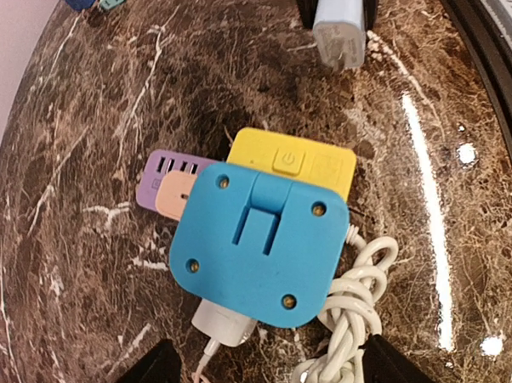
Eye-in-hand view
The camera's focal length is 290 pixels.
If the purple plastic power strip located at x=162, y=162 were slid right in the camera's view with the gripper held still, would the two get closer? Answer: yes
Pulled directly away from the camera, would the purple plastic power strip located at x=162, y=162 lead the way ahead of the yellow plastic adapter block located at x=318, y=164? Answer: yes
Seen by the camera, which item is not farther right, the purple plastic power strip located at x=162, y=162 or the yellow plastic adapter block located at x=318, y=164? Answer: the purple plastic power strip
Does the purple plastic power strip located at x=162, y=162 fail to be farther from the lens than the yellow plastic adapter block located at x=318, y=164? Answer: no
